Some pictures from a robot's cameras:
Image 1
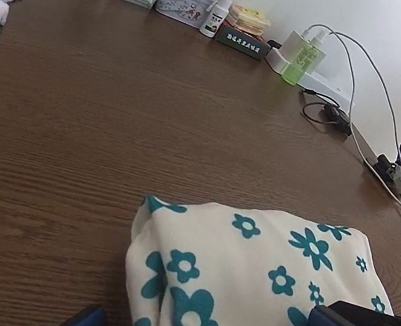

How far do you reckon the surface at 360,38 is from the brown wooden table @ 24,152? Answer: approximately 774 millimetres
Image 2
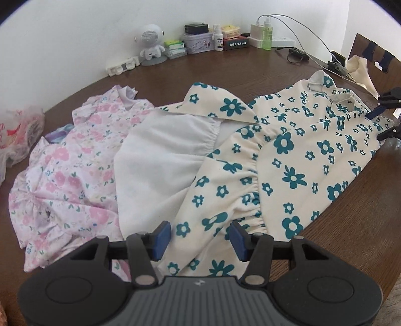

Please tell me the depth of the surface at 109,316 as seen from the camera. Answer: approximately 39 millimetres
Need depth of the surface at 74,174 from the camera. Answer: approximately 198 millimetres
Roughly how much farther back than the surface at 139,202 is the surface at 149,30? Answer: approximately 181 millimetres
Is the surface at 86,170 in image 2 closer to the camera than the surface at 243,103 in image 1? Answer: yep
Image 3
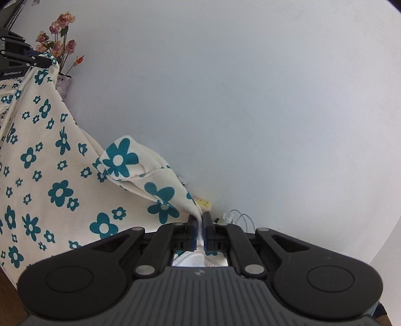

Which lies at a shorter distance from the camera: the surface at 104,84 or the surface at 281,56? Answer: the surface at 281,56
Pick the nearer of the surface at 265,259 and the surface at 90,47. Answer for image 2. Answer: the surface at 265,259
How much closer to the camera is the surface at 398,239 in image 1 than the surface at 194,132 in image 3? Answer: 298 millimetres
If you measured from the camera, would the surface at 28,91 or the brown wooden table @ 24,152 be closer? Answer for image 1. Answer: the brown wooden table @ 24,152
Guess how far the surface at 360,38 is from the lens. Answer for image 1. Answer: approximately 726 millimetres
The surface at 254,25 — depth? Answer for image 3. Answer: approximately 571 millimetres
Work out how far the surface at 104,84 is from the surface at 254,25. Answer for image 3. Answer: approximately 712 millimetres
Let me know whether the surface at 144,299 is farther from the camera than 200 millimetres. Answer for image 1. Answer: nope
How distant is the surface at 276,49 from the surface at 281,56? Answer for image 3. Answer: approximately 34 millimetres
